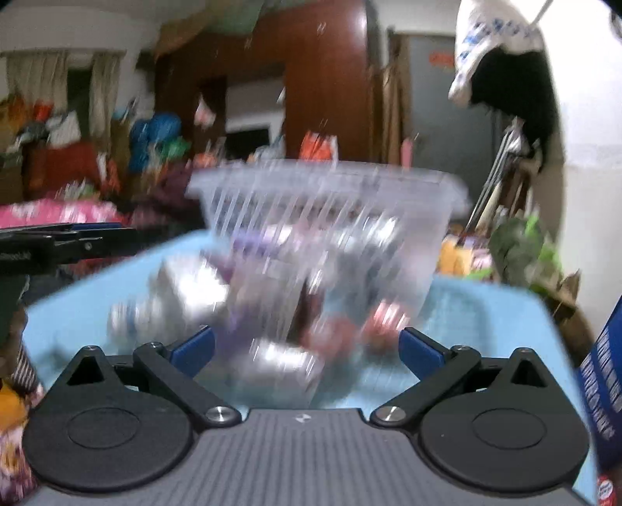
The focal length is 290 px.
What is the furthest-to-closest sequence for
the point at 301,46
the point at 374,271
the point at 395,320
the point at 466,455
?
the point at 301,46
the point at 374,271
the point at 395,320
the point at 466,455

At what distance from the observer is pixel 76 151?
2.180 m

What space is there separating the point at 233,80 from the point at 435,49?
2118 millimetres

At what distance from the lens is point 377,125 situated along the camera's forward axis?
2.270 metres

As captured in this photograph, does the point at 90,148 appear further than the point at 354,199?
Yes

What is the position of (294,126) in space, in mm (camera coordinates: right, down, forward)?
(-127, -1193, 2388)

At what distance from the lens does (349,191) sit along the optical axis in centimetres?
21.5

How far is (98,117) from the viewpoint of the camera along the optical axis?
255.7 cm

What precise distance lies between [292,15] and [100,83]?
251.5 centimetres

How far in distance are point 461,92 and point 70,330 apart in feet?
4.242

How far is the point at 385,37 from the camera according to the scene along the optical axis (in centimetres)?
216.8

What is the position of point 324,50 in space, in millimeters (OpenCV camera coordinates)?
(128, -1804, 2016)

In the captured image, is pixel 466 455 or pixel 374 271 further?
pixel 374 271

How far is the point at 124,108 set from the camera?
9.217 feet

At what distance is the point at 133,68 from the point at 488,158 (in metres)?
4.329

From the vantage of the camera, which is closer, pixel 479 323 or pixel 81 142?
pixel 479 323

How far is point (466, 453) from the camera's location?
1.60 inches

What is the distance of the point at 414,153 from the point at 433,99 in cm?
54.6

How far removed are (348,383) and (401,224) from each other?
128mm

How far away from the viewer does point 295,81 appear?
2222 mm

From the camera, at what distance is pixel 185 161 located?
2873 mm

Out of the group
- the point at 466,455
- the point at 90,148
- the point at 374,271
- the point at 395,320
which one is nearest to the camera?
the point at 466,455

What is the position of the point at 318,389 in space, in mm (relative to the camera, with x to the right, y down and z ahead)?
(7, 91, 191)
